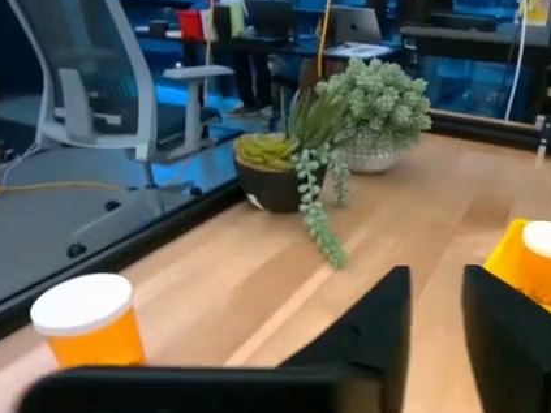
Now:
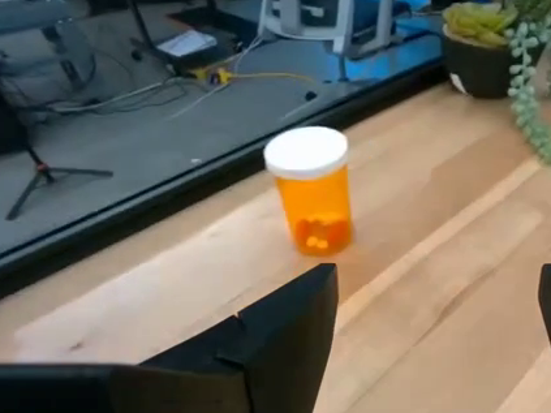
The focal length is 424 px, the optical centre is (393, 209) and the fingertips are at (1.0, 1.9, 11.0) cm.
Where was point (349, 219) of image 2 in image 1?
[142, 356]
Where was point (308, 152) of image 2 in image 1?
[83, 304]
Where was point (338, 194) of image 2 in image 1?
[123, 338]
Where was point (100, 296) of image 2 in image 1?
out of view
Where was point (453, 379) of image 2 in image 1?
out of view
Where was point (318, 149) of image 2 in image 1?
[96, 299]
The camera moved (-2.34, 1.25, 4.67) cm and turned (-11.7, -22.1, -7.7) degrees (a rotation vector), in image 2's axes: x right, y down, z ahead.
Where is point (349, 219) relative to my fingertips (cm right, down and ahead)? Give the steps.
Match in image 1: (142, 356)
Lens distortion: small, but the parallax is too slight for a reliable depth
Depth ≈ 25.6 cm
Right of the camera = (x - centre x) · depth / focal length = (349 - 393) · 25.6 / 424 = -2.7 cm
Down from the camera = (y - centre y) · depth / focal length = (219 - 209) · 25.6 / 424 = 0.6 cm
From the fingertips = (right, down, depth) - fingertips = (-2.7, 0.6, 25.6) - (1.0, 1.9, 11.0) = (-3.7, -1.3, 14.6) cm
Would the fingertips close on that exact spot? no
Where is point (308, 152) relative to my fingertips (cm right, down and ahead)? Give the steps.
Match in image 1: (83, 304)
Lens distortion: small
Corrected for the turn = (83, 304) rotated by (11.7, 22.1, 7.7) degrees = (287, 182)
Disparity in y = 182 - 152 = 30 px
Pixels from centre = 182 - 209 = -27 px
Depth = (focal length · move down - pixels from centre · move ahead) / disparity = (424 · 1.25 - (-27) · 4.67) / 30 = (530 - (-126.09)) / 30 = 656.09 / 30 = 21.9 cm
Right of the camera = (x - centre x) · depth / focal length = (308 - 393) · 21.9 / 424 = -4.4 cm
Down from the camera = (y - centre y) · depth / focal length = (152 - 209) · 21.9 / 424 = -2.9 cm
From the fingertips = (right, down, depth) - fingertips = (-4.4, -2.9, 21.9) - (1.0, 1.9, 11.0) = (-5.4, -4.8, 10.9) cm
Would the fingertips close on that exact spot? no
